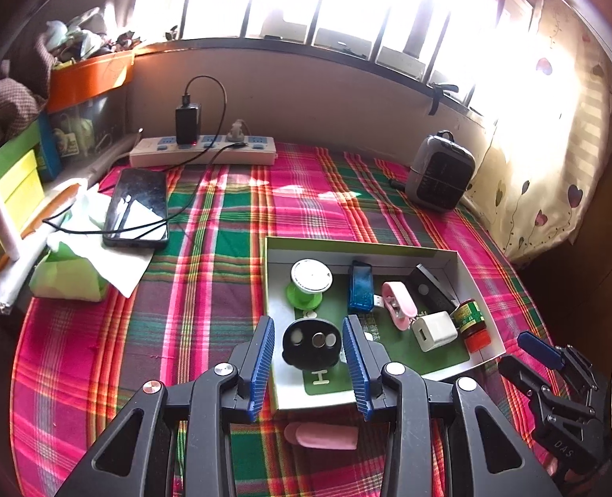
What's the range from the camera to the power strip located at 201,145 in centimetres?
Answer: 35.8
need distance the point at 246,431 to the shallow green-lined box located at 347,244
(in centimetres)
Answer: 18.9
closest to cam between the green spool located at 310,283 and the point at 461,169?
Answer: green spool located at 310,283
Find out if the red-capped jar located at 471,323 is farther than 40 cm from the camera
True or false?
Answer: False.
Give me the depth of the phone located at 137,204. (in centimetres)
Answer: 23.5
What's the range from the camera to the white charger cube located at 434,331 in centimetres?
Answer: 19.8
